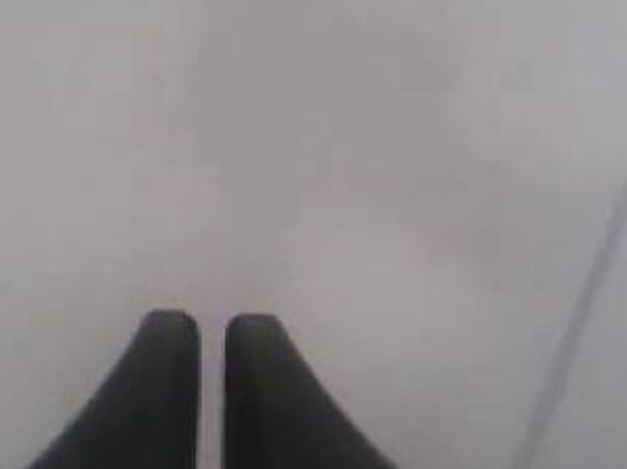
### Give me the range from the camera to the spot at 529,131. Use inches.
Roughly 17.7 inches.

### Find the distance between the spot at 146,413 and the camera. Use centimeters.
Roughly 9.4 centimeters from the viewpoint.

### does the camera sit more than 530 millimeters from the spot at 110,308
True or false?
False.

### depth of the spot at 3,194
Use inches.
It's roughly 13.0 inches from the lens.

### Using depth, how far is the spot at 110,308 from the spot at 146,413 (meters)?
The distance is about 0.264 meters.

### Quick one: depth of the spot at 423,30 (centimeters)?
Estimated at 41.8 centimeters.

